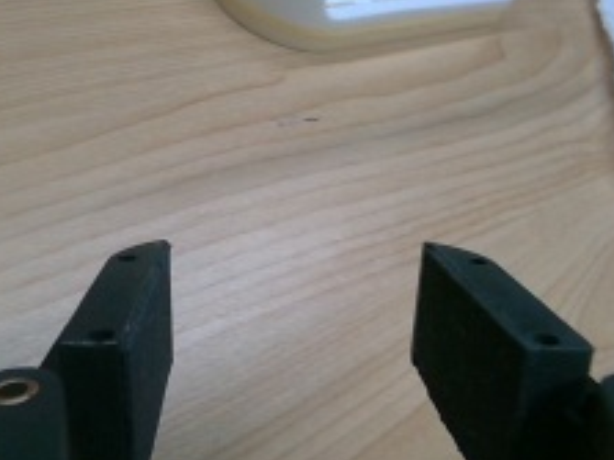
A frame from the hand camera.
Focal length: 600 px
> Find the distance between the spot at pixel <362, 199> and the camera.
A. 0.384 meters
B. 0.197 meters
B
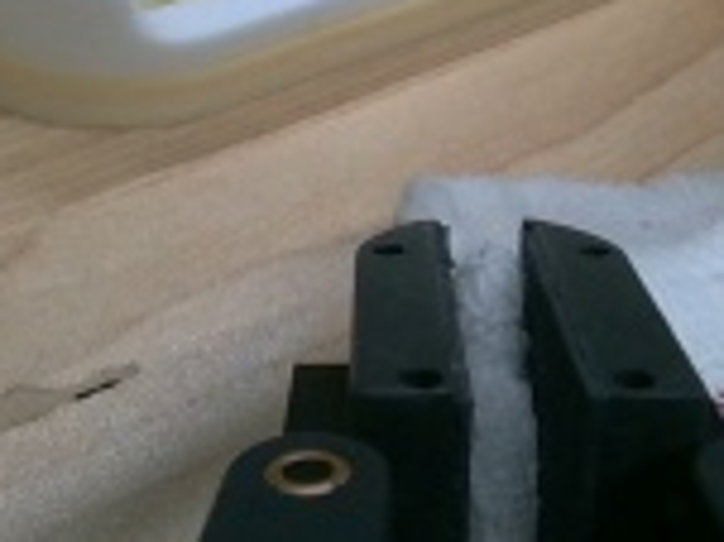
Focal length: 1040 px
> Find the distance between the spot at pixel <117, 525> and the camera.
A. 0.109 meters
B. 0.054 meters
A
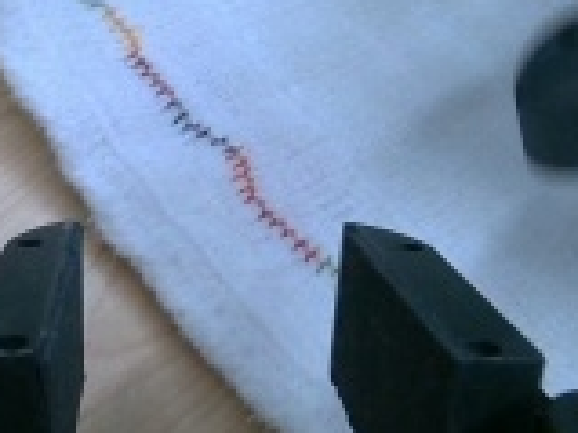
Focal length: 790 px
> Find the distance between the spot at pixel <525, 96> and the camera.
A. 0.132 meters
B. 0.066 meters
A
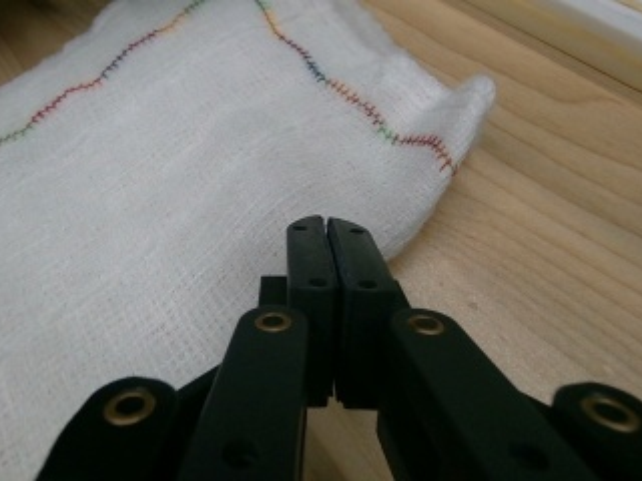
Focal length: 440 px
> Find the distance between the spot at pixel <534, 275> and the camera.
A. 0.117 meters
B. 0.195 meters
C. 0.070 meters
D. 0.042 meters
A
